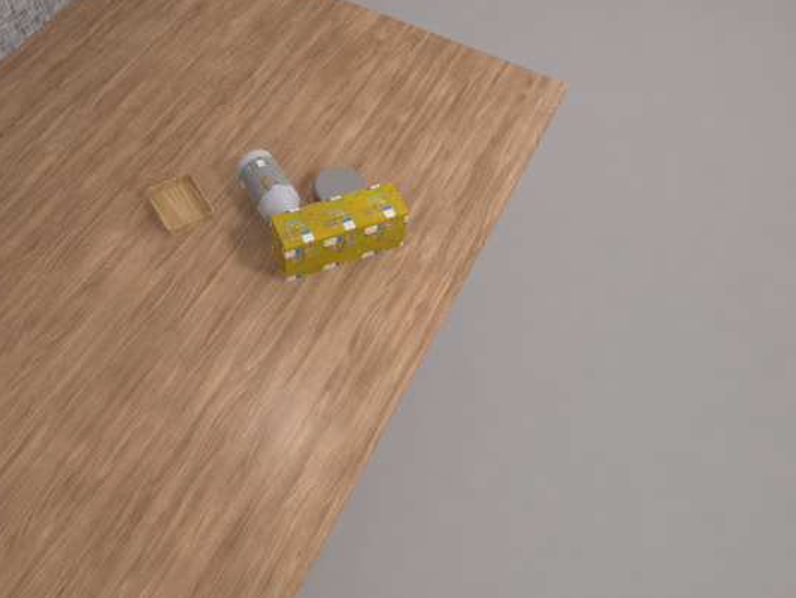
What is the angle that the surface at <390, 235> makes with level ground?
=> 90 deg
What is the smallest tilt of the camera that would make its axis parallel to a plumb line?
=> 33 deg
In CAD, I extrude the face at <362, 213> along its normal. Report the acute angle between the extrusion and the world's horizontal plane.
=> 90 deg
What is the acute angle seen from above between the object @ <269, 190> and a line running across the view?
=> 58 deg
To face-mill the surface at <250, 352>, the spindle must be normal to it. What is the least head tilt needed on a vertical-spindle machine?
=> 0 deg
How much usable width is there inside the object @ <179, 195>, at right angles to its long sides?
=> 7.5 cm
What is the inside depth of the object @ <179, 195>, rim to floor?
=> 1.8 cm
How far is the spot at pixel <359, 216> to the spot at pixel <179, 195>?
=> 31.8 cm
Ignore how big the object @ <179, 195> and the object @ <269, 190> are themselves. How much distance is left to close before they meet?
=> 6.0 cm
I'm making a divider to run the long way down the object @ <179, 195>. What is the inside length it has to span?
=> 9.0 cm
